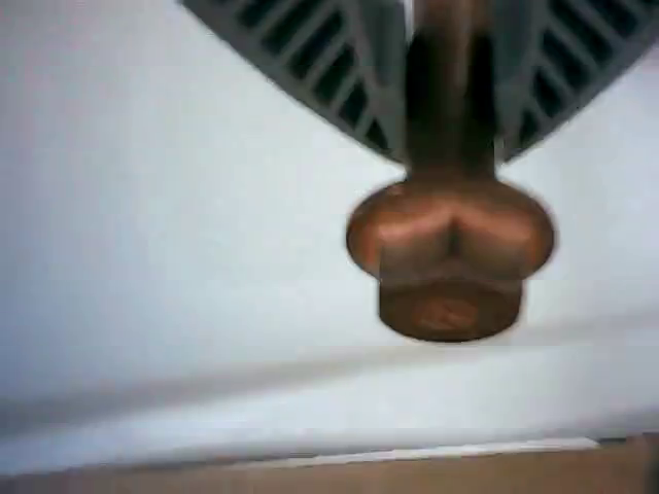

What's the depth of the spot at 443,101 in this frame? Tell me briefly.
The camera is 8.0 cm from the spot at 443,101.
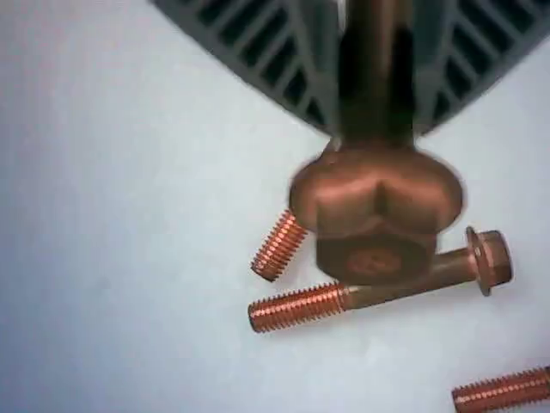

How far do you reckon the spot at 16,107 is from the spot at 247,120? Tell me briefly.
That's roughly 14.0 cm.
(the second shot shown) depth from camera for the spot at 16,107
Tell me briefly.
The spot at 16,107 sits about 23.8 cm away.
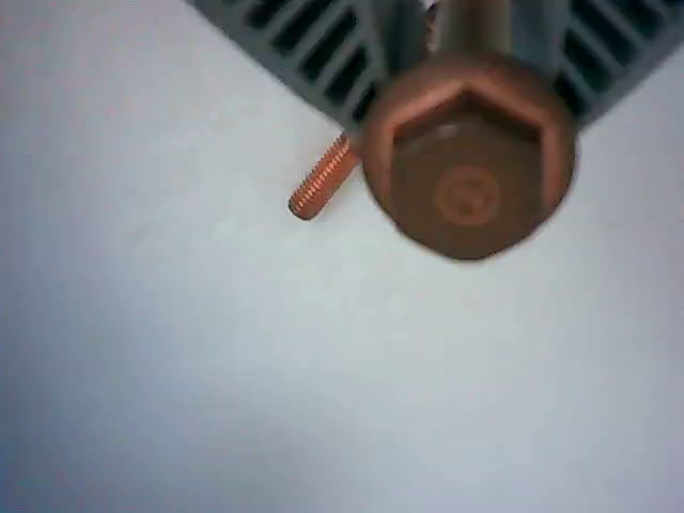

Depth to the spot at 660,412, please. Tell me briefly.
The depth is 28.8 cm.
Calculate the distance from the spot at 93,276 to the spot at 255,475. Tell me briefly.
They're about 16.8 cm apart.
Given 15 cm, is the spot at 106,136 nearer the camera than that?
Nope
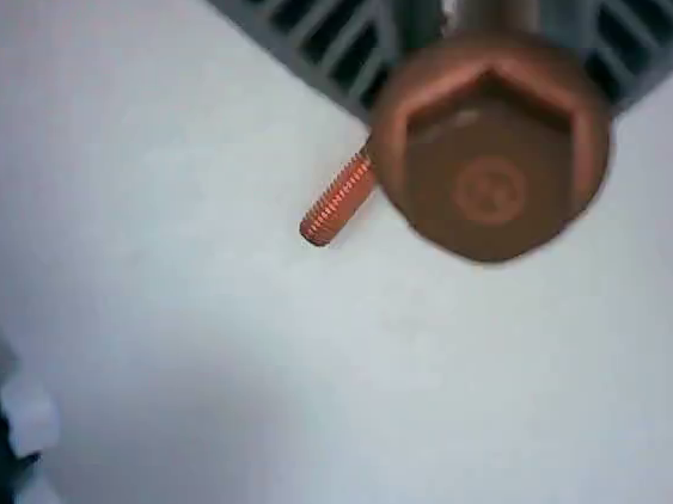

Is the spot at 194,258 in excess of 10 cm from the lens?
Yep
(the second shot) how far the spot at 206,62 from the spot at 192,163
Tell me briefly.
roughly 6.1 cm
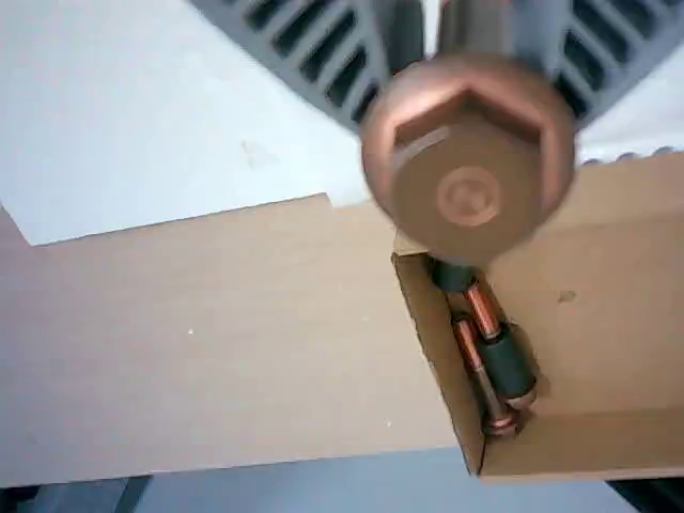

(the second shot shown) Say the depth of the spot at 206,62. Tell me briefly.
23.3 cm or so.
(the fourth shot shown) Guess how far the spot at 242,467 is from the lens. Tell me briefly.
28.7 cm.
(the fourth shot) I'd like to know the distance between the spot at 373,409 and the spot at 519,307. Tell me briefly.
Approximately 9.9 cm.
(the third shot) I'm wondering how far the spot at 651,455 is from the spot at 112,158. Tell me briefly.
I get 39.8 cm.
